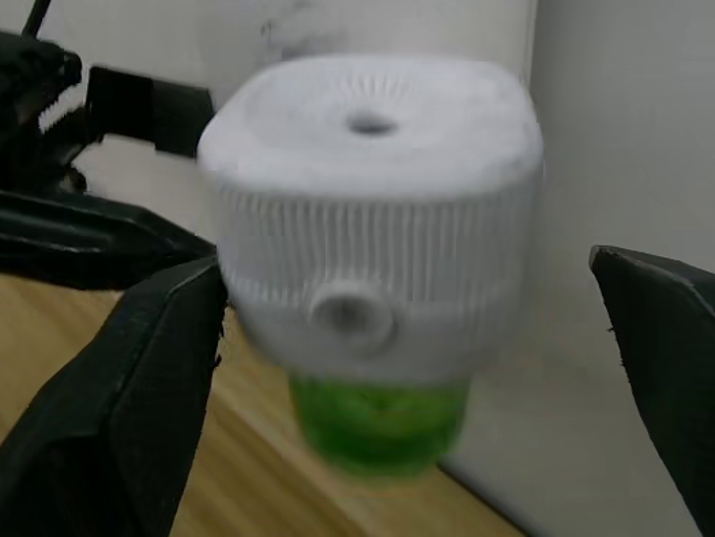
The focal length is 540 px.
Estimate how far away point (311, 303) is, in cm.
7.5
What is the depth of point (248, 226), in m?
0.076
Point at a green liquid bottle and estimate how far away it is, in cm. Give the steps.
Pixel: (371, 431)
Opposite edges: (299, 424), (458, 431)
Span in the image = √((458 − 299)² + (431 − 424)²) = 159 px
Actual span ≈ 3.4 cm
Distance from the camera = focal length × actual span ÷ span in the image = 540 × 3.4 ÷ 159 = 11.5 cm
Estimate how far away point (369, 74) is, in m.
0.098
